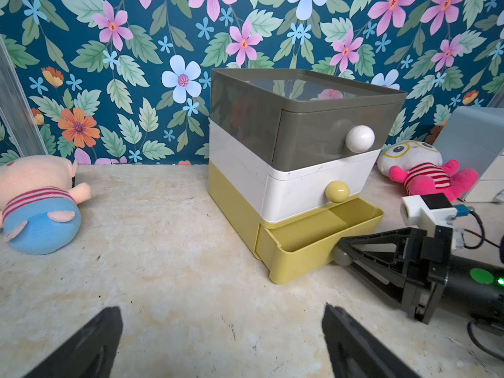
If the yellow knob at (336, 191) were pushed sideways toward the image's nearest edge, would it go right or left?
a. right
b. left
a

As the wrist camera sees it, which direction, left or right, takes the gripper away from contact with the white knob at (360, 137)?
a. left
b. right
a

